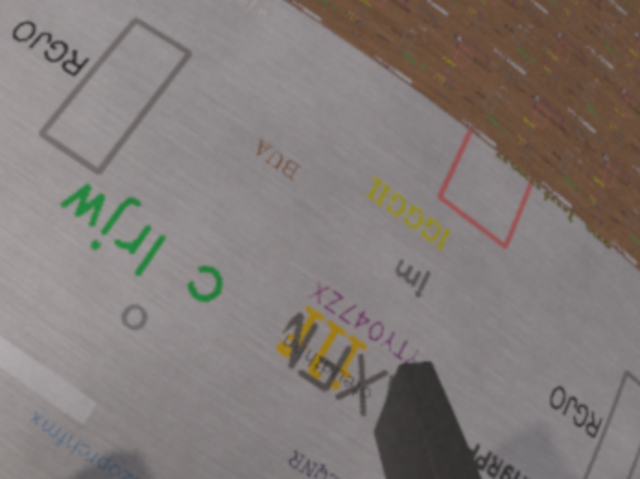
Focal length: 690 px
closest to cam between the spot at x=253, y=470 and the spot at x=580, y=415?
the spot at x=253, y=470

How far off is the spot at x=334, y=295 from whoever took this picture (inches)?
roughly 8.6 inches

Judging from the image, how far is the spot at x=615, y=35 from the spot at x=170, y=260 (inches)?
roughly 67.6 inches

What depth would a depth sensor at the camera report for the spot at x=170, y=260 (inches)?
roughly 8.0 inches

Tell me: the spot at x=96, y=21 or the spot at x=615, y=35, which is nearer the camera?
the spot at x=96, y=21

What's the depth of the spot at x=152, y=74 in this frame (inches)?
roughly 8.5 inches

